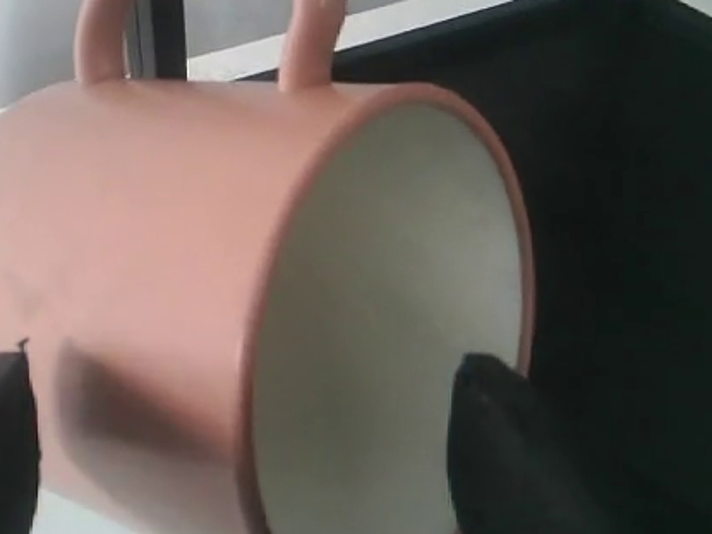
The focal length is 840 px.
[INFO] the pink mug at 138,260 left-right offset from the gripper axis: Left by 1.6 centimetres
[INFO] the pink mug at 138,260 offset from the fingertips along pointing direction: 0.8 centimetres
